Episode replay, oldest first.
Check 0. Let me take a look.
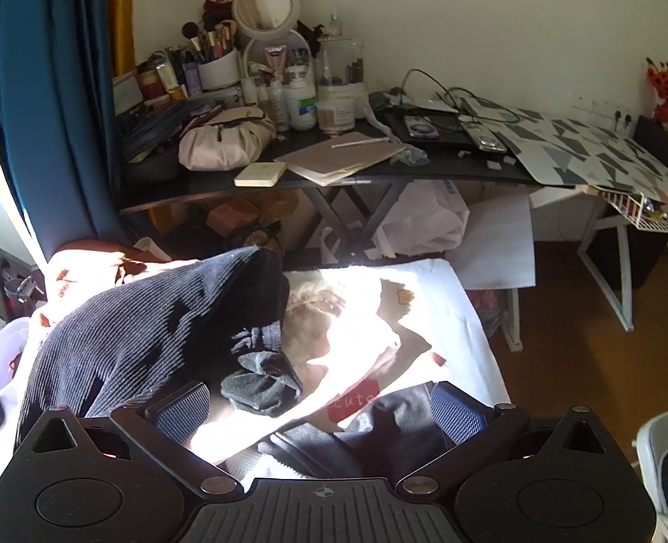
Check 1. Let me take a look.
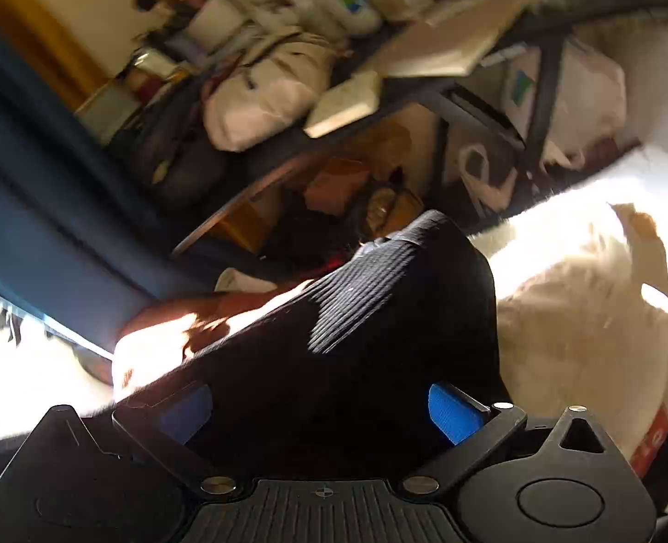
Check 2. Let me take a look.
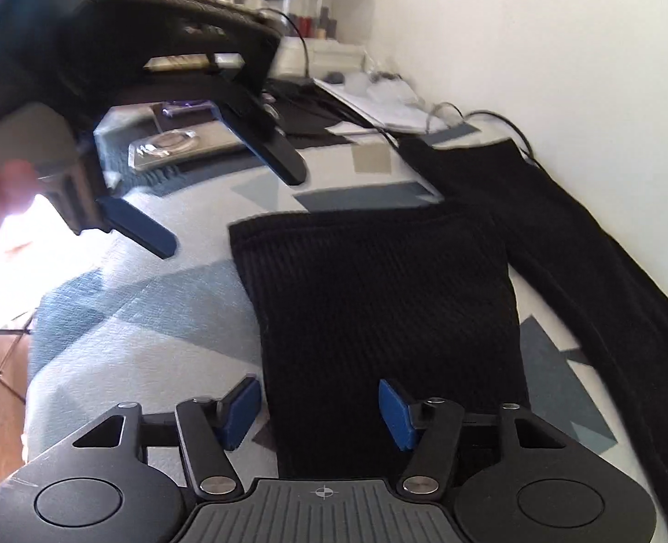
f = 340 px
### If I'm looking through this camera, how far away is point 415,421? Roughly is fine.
86mm

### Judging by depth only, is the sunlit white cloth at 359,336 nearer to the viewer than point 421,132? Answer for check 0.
Yep

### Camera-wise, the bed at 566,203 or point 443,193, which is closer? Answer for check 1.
The bed at 566,203

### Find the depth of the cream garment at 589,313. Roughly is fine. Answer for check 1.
260mm

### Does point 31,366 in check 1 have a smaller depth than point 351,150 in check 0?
Nope

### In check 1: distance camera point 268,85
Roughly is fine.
373mm

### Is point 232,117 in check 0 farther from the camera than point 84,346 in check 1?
Yep

